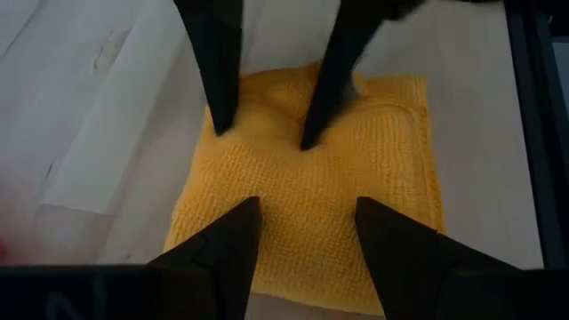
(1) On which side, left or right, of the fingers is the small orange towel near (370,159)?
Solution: right
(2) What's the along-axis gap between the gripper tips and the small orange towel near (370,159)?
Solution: approximately 1.4 cm
